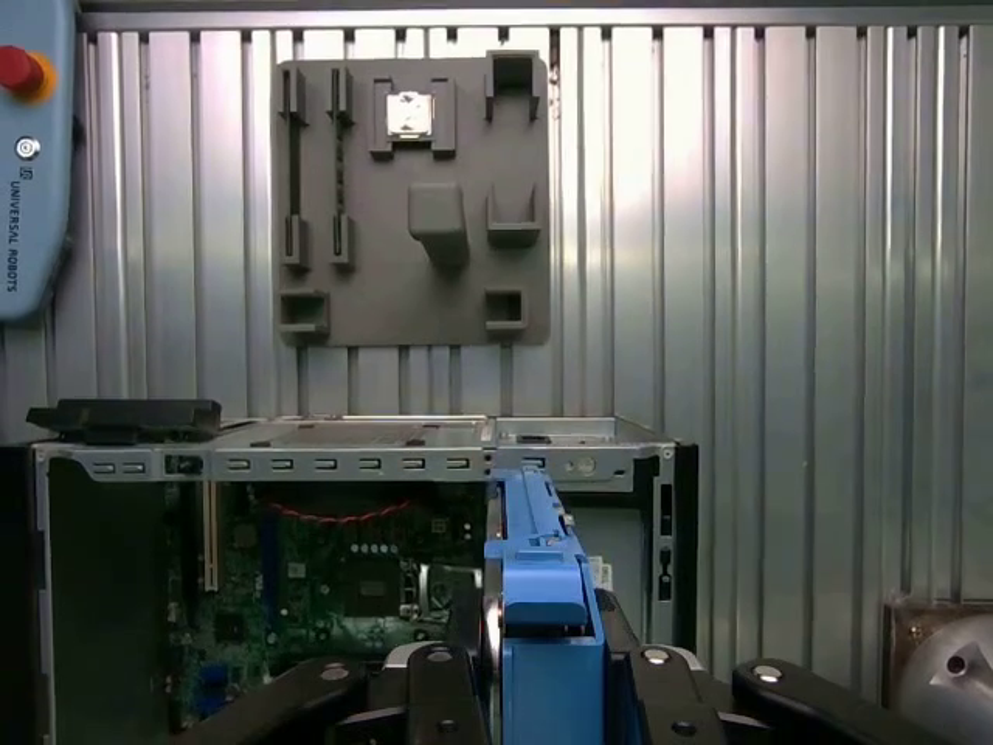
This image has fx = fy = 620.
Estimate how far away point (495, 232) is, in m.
0.438
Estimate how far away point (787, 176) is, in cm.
47.7
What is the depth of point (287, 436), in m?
0.352
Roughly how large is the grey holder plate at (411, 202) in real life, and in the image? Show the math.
Real span ≈ 21.3 cm
Edge pixels: (409, 61), (413, 343)
Apparent span = sqrt((413 - 409)^2 + (343 - 61)^2) = 282 px
